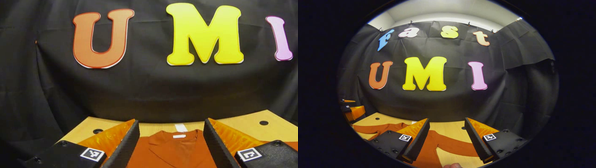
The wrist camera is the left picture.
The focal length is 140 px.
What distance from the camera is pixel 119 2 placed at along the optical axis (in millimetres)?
523

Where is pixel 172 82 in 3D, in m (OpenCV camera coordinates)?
(0.101, -0.004, 0.571)

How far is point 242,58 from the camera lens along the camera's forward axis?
0.50 meters

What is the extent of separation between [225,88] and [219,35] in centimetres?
27.6

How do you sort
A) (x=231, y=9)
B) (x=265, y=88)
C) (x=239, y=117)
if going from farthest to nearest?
1. (x=239, y=117)
2. (x=265, y=88)
3. (x=231, y=9)

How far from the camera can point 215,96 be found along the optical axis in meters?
0.57

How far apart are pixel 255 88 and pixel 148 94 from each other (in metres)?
0.54

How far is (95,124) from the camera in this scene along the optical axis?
70.2 cm

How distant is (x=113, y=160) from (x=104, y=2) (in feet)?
2.32

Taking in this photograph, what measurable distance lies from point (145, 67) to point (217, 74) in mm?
315

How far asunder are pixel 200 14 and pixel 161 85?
1.290ft

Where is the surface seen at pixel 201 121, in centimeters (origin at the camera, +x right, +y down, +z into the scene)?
(27.1, 23.7, 66.5)

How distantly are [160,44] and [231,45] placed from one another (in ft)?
1.04

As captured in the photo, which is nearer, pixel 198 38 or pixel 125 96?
pixel 198 38

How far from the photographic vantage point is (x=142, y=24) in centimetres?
53.3

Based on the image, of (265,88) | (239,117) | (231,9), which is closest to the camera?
(231,9)

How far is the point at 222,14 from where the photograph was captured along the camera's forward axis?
18.08 inches

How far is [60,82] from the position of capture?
0.67 metres

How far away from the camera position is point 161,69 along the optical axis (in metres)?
0.56

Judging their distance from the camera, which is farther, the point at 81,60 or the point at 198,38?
the point at 81,60

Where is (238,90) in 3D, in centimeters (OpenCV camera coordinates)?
(42.2, 4.8, 54.6)

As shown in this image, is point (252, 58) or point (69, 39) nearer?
point (252, 58)

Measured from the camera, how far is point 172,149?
479 millimetres
